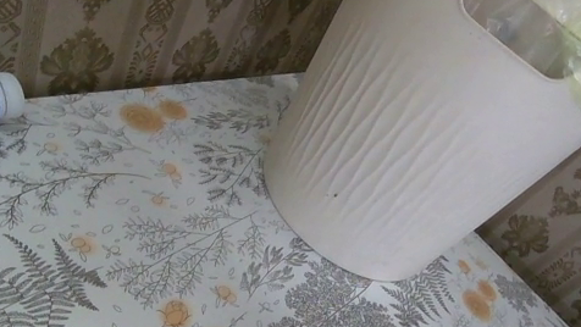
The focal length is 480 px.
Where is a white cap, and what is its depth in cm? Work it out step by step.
Position in the image: (6, 84)
Edge pixels: (3, 72), (12, 117)
Size in pixels = sqrt((12 - 3)^2 + (117 - 72)^2) = 46 px
True size: about 3.2 cm
Depth = focal length * true size / size in pixels = 480 * 3.2 / 46 = 33.4 cm
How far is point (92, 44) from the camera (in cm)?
41.2
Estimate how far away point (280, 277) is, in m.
0.413
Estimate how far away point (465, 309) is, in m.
0.530
